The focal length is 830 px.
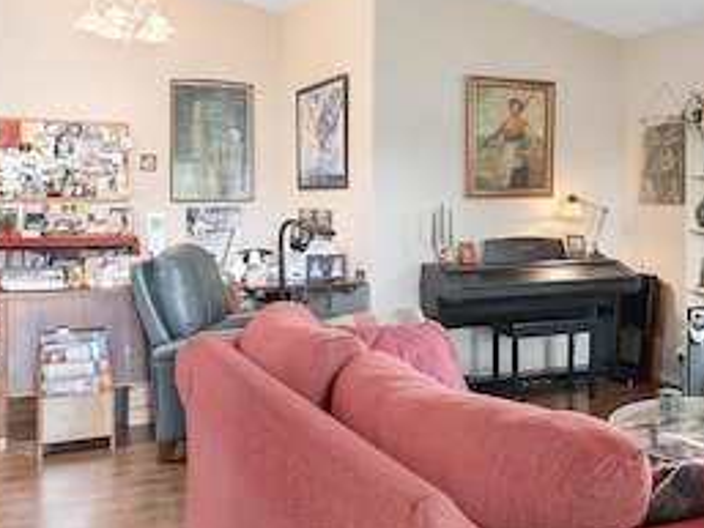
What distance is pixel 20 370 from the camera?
450 centimetres

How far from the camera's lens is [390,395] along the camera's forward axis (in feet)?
5.88

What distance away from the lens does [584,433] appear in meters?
1.31

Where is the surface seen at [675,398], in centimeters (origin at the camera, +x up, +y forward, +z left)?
(-54, 318, -130)

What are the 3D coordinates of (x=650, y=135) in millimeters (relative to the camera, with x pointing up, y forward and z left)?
(887, 5413, -2066)

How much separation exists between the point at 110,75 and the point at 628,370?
4425 mm

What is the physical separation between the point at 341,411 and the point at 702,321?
3.34 metres

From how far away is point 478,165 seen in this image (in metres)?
5.35

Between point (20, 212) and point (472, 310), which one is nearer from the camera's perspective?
point (472, 310)

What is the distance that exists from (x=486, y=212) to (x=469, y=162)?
351mm

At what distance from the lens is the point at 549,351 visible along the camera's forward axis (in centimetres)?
560

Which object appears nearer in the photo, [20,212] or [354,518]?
[354,518]

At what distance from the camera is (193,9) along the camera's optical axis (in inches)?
263

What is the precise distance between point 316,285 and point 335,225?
695 mm

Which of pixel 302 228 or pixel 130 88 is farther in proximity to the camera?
pixel 130 88

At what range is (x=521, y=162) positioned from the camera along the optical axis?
17.9 ft

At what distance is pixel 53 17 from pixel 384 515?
5.97 m

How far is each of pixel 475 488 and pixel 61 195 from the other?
5687 millimetres

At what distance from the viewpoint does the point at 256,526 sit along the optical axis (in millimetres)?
2194

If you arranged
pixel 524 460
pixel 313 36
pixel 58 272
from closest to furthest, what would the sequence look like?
pixel 524 460 → pixel 58 272 → pixel 313 36

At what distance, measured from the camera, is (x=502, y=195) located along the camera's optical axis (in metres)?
5.43

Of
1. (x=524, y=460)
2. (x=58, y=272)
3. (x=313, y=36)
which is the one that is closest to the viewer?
(x=524, y=460)

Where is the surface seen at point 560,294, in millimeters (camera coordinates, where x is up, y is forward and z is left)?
(-189, 5059, -1315)
